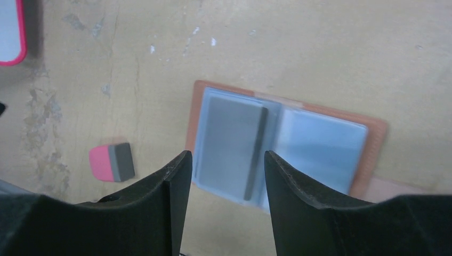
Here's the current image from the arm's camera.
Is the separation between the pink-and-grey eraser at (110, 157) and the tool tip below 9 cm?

No

